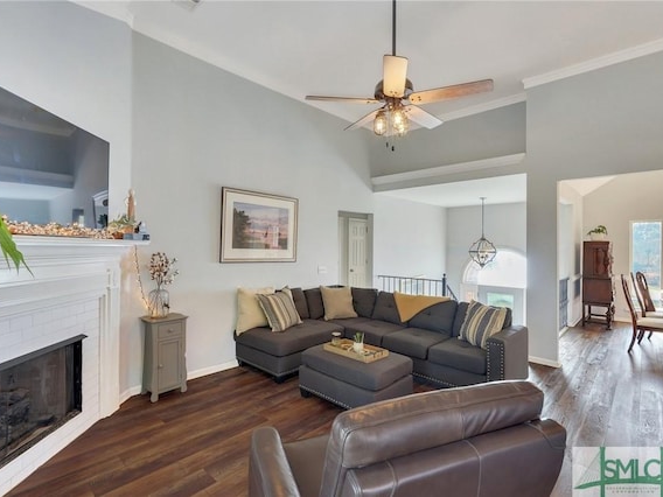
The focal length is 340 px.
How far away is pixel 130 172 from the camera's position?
3184mm

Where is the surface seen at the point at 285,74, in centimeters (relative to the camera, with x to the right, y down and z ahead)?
(-60, -223, 432)

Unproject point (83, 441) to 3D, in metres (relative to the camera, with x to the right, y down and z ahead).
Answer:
(-1.84, 1.43, 2.45)

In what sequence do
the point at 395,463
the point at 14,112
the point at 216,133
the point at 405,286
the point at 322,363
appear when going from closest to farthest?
the point at 395,463
the point at 14,112
the point at 322,363
the point at 216,133
the point at 405,286

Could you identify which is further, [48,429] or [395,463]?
[48,429]

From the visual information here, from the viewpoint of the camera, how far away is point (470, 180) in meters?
5.21

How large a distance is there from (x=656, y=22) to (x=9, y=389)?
616cm

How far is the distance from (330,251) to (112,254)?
3.32 meters

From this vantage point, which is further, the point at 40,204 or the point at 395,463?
the point at 40,204

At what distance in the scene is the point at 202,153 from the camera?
3856 mm

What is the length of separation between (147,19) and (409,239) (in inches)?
229

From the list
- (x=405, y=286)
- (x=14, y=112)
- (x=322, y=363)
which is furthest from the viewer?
(x=405, y=286)

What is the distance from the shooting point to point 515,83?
458cm

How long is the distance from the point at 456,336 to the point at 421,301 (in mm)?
609

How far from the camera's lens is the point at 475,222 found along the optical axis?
333 inches

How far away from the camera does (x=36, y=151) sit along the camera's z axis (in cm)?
205

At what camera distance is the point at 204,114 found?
388 cm

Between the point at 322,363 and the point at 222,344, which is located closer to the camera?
the point at 322,363

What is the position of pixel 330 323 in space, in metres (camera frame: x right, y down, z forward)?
(-0.02, 0.99, 4.46)

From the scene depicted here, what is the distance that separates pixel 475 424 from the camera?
3.49 ft

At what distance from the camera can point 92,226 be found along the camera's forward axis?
2548mm

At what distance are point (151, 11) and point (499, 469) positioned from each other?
13.7 ft

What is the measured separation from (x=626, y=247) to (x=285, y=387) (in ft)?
24.4
